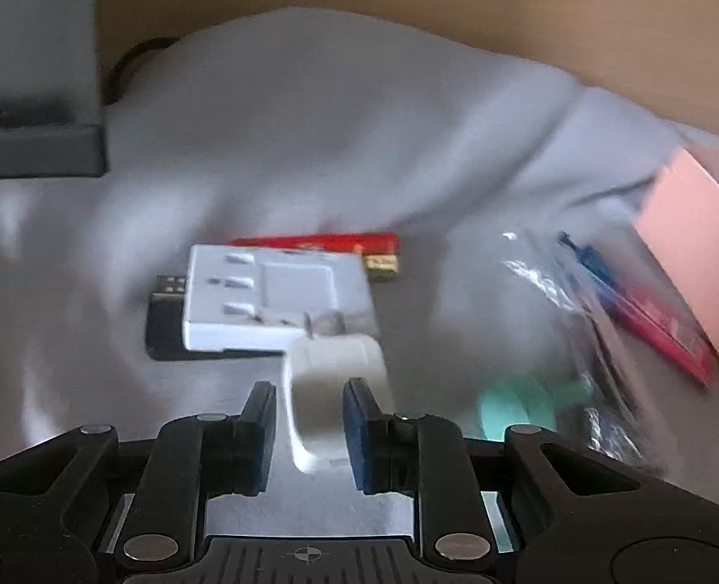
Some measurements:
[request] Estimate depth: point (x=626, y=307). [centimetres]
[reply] 25.1 cm
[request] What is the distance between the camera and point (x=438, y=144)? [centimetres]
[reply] 25.5 cm
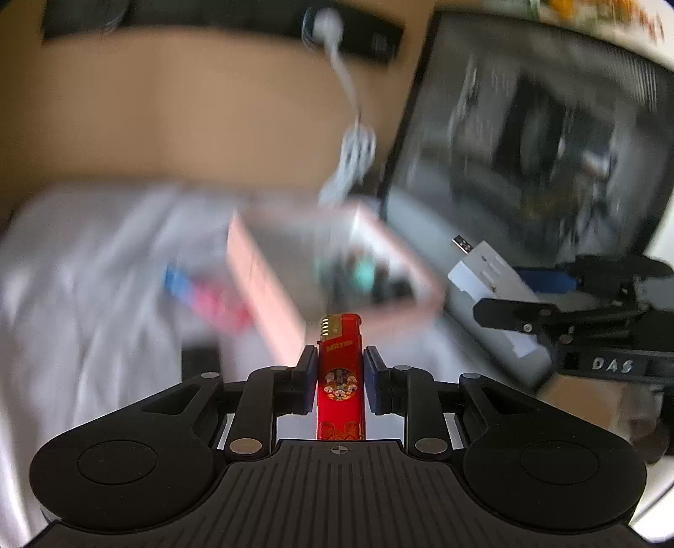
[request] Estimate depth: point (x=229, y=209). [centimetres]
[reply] 38.4 cm
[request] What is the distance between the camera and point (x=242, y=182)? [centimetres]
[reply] 43.3 cm
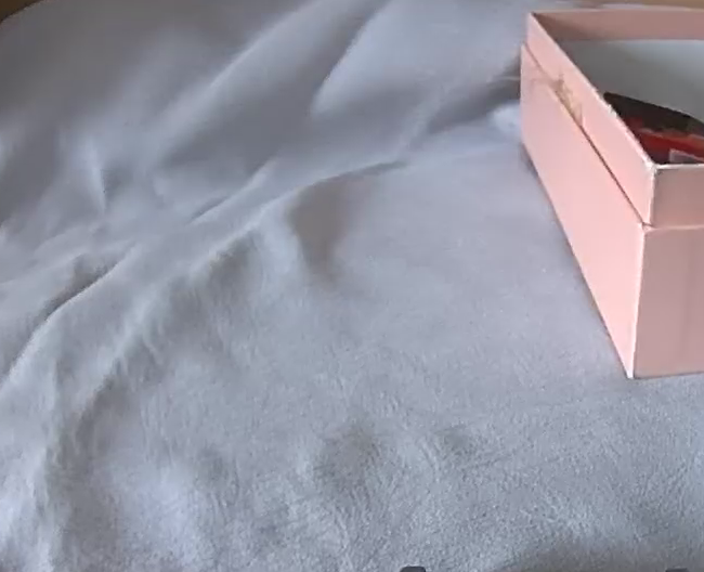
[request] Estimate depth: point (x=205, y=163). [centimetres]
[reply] 40.1 cm
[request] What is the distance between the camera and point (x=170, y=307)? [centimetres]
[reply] 29.0 cm
